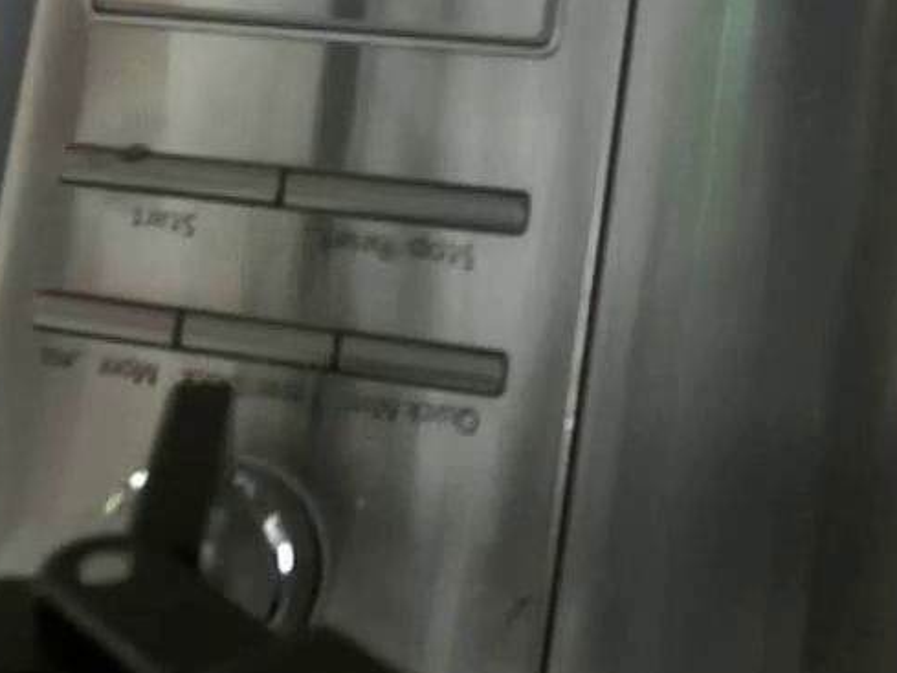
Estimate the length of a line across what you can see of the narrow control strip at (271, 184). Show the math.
Physical span ≈ 6.9 cm
Opposite edges: (63, 161), (526, 214)
Span in the image = √((526 − 63)² + (214 − 161)²) = 466 px
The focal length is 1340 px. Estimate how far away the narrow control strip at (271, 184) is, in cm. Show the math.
Distance from the camera = focal length × physical span ÷ span in the image = 1340 × 6.9 ÷ 466 = 19.8 cm
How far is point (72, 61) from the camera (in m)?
0.204
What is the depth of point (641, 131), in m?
0.182
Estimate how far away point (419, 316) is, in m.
0.185
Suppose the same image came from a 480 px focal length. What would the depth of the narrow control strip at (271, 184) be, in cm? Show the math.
Distance from the camera = focal length × physical span ÷ span in the image = 480 × 6.9 ÷ 466 = 7.1 cm
